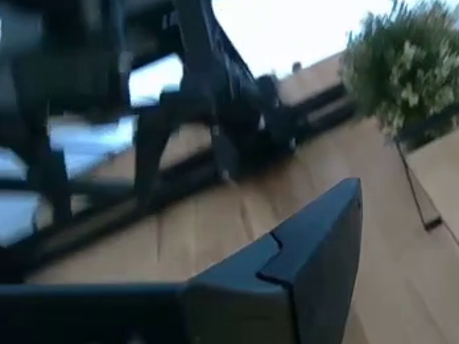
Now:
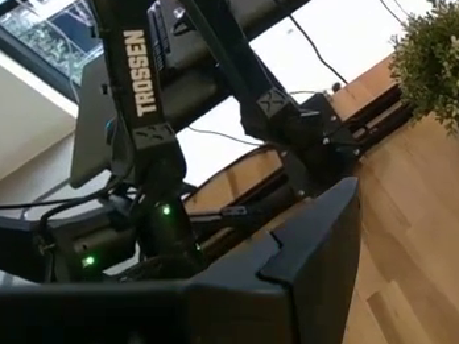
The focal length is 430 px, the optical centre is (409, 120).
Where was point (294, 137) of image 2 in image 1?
[229, 115]
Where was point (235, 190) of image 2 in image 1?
hidden
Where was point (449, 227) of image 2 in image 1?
[372, 237]
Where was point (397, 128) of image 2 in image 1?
[340, 124]
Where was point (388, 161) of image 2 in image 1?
[323, 158]
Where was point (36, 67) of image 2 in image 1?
out of view
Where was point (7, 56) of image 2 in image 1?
out of view
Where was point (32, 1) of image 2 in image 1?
out of view
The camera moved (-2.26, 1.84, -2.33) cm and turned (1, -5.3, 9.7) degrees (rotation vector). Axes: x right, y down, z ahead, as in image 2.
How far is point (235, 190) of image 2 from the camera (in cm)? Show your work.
Match in image 1: hidden, so can't triangulate
Depth by eye ≈ 75.7 cm
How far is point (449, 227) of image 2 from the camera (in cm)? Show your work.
Match in image 1: (372, 237)
Lens distortion: small
Without the rotation = (372, 237) rotated by (-1, 5.3, -9.7) degrees = (433, 246)
Shift in y = 246 - 227 = 19 px
Pixels from centre = 246 - 120 = 126 px
Depth = (focal length · move down - pixels from centre · move ahead) / shift = (430 · 1.84 - 126 · (-2.33)) / 19 = (791.2 - (-293.58)) / 19 = 1084.78 / 19 = 57.1 cm
